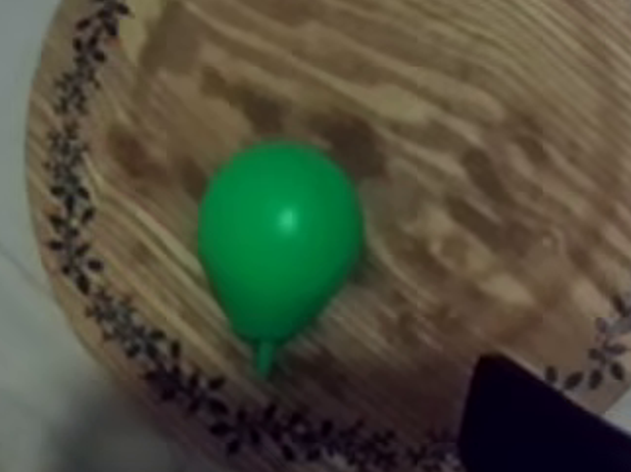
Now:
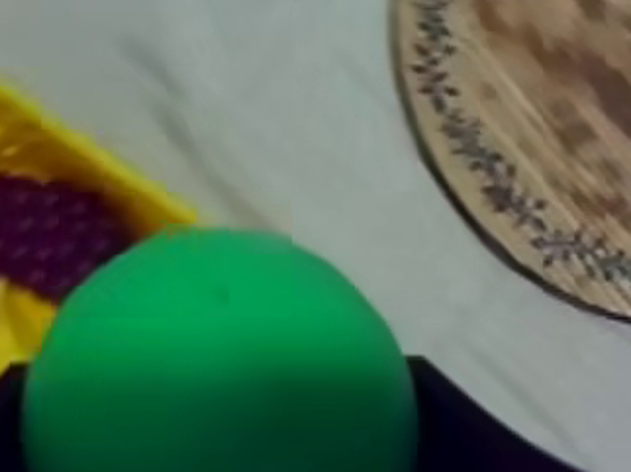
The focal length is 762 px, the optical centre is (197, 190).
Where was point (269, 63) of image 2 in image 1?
out of view
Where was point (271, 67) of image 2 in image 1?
out of view
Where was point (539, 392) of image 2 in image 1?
out of view
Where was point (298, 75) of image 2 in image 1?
out of view
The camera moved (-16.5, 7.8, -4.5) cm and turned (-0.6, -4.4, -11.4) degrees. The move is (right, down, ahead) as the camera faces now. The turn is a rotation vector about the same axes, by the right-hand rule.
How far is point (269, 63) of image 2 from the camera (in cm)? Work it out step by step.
Match in image 1: out of view, so can't triangulate
Depth ≈ 44.8 cm
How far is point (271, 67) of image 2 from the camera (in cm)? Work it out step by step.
Match in image 1: out of view, so can't triangulate
Depth ≈ 44.7 cm
